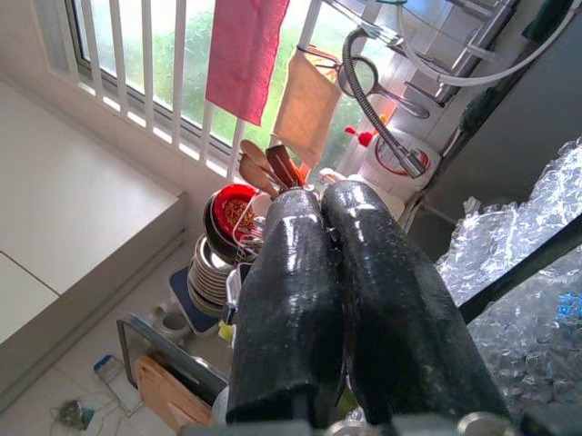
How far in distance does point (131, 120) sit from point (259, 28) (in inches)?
21.11

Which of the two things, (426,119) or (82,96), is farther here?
(82,96)

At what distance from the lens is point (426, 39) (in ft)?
1.968

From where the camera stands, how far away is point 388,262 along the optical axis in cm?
6.1

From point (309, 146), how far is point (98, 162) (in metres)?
0.689

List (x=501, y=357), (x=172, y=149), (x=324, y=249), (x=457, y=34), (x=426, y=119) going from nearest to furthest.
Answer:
(x=324, y=249) < (x=501, y=357) < (x=457, y=34) < (x=426, y=119) < (x=172, y=149)

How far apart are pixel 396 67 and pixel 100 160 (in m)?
0.901

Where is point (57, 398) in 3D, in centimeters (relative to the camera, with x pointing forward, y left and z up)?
(89.0, 56.2, -45.5)

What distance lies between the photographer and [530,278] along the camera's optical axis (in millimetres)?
153

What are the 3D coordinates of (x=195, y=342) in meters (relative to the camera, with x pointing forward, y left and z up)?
(1.007, 0.256, -0.361)

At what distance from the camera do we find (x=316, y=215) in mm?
75

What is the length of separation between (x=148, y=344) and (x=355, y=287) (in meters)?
0.640

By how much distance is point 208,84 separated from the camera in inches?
33.23

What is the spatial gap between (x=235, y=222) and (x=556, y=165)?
0.724 metres

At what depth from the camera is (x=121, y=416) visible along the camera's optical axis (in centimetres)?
89.2

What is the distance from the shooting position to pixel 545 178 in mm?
172

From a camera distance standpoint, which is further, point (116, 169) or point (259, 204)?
point (116, 169)

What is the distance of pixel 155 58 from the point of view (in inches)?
38.32

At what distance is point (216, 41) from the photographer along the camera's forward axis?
770 millimetres

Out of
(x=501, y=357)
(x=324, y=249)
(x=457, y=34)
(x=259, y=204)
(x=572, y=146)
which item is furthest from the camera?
(x=259, y=204)

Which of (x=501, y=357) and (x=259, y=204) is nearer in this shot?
(x=501, y=357)

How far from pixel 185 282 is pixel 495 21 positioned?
2.899ft

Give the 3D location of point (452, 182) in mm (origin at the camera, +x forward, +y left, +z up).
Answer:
(647, -290, 53)
